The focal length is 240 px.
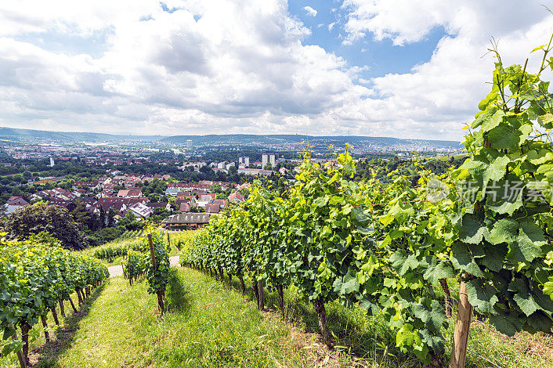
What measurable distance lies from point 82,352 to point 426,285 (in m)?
7.41

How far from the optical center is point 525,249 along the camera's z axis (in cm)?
144

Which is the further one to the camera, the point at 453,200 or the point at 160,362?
the point at 160,362

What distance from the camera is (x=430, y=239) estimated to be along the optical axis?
2.06 m

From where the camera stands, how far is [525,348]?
10.1 feet

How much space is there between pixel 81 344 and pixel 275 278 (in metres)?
5.51

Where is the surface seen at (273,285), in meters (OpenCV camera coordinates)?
(-0.04, 2.18, 5.07)

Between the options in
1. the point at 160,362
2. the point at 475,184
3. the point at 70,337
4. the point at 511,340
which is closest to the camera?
the point at 475,184

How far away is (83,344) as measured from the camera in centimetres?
614

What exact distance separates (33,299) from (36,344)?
220cm

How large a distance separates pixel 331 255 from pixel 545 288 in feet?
7.34

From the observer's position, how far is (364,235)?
9.72 ft

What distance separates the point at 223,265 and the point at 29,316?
4.25m

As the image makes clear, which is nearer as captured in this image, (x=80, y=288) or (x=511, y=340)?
(x=511, y=340)

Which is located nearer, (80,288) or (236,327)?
(236,327)

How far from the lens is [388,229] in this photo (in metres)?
2.99

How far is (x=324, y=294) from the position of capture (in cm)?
353

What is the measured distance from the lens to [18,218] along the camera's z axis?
38.4 metres

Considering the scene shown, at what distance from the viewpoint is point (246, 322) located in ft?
15.9

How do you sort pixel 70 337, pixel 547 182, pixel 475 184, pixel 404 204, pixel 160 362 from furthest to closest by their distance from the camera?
pixel 70 337
pixel 160 362
pixel 404 204
pixel 475 184
pixel 547 182

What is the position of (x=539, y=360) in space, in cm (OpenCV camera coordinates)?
(331, 223, 282)

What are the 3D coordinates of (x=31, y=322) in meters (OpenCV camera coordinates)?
(-4.98, 2.84, 5.06)

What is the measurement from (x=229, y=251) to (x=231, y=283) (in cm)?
221
